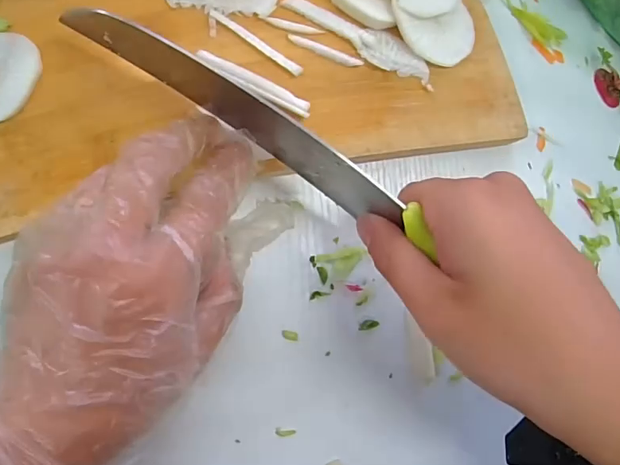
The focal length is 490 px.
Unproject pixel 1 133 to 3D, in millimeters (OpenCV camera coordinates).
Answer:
(-144, -55, 201)

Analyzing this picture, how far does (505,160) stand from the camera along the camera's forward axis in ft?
0.902

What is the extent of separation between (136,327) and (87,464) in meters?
0.057

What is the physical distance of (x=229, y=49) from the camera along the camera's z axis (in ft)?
0.735

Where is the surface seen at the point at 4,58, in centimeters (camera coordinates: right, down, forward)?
(-14.3, -9.6, 20.2)

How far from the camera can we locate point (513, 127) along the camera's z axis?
0.256m

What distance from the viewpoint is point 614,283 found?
289mm

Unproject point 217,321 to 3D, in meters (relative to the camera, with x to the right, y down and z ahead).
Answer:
(-0.037, 0.036, 0.193)

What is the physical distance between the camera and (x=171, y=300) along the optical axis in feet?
0.514

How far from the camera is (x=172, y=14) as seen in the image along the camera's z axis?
0.221m

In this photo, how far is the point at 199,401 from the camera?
8.92 inches

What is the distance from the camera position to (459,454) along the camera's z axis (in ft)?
0.835

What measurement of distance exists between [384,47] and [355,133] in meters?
0.052

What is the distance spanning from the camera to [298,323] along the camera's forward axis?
240 mm
